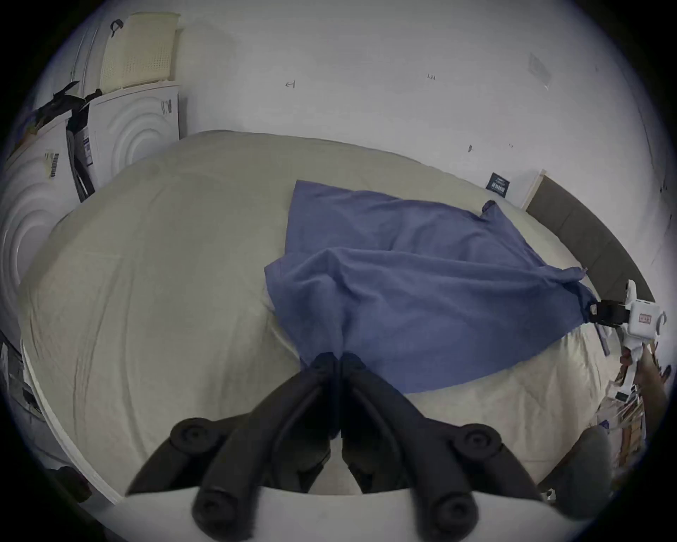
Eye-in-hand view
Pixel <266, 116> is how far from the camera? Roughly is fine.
The camera sees pixel <266, 116> at a depth of 0.76 meters.
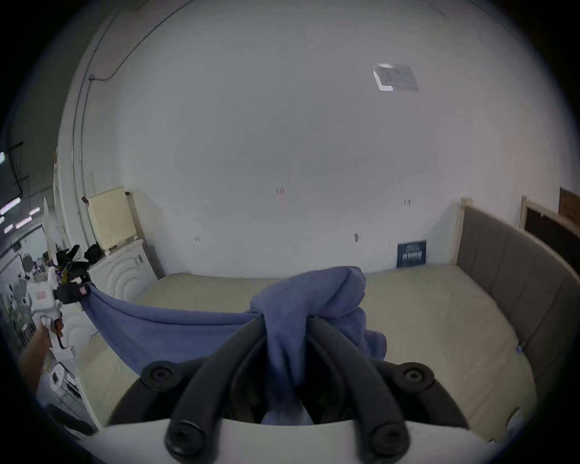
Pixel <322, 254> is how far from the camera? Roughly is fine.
The camera sees pixel <322, 254> at a depth of 0.87 meters.
